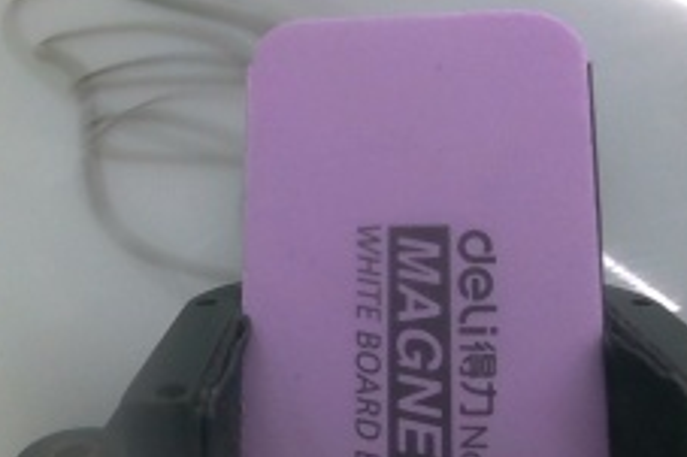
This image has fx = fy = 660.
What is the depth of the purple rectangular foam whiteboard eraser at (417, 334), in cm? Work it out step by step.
Real span: about 4.6 cm
Edges: (252, 334), (600, 334)
Span in pixels = 600 - 252 = 348 px
Distance from the camera = focal length * real span / span in pixels = 660 * 4.6 / 348 = 8.7 cm
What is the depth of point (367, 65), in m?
0.092
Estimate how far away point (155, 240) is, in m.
0.151
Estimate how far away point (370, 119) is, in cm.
9.1
